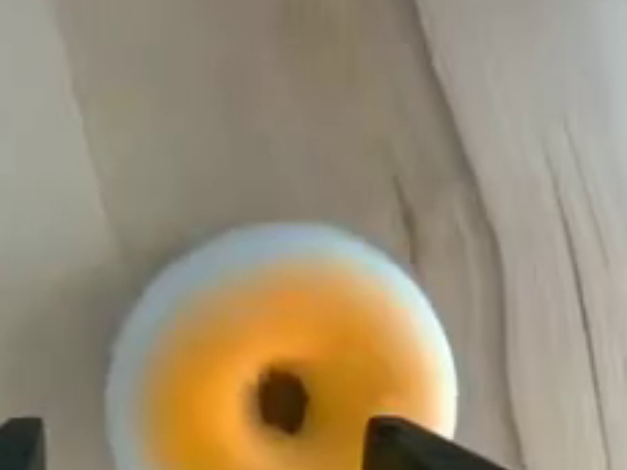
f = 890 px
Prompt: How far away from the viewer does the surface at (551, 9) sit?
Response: 5.9 inches or so.

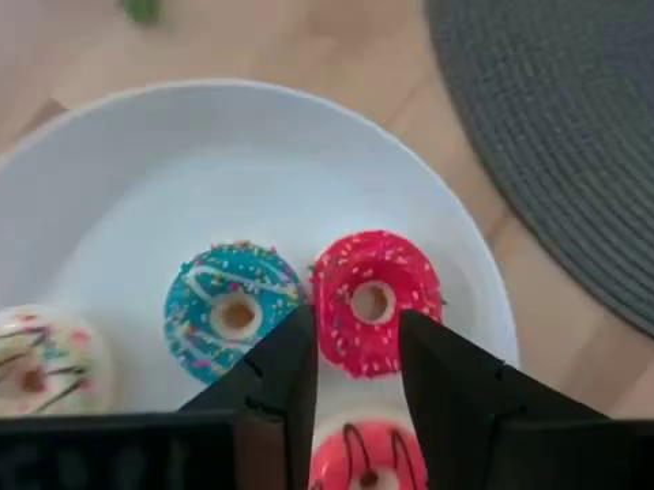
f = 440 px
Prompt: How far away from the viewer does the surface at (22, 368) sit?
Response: 5.4 inches or so.

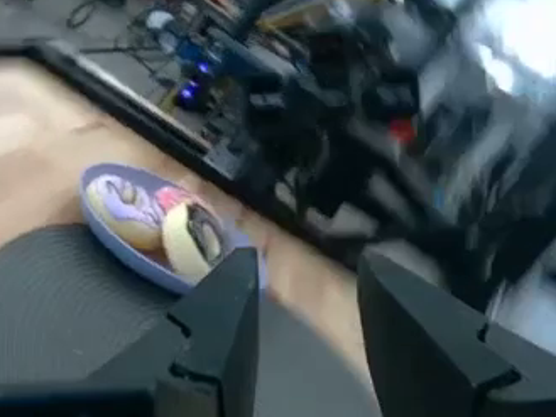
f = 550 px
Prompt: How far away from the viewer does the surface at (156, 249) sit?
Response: 17.8 inches or so.

